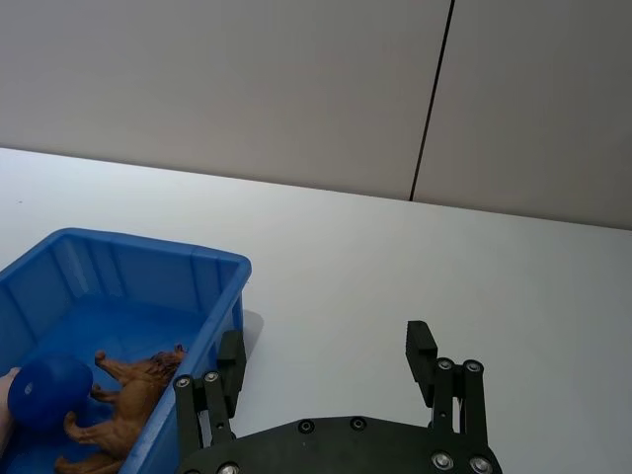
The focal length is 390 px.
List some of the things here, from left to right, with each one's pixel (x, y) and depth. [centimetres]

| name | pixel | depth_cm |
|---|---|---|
| blue ball | [50, 386] | 24.5 |
| blue plastic bin | [78, 292] | 35.5 |
| brown lion figurine | [143, 383] | 25.6 |

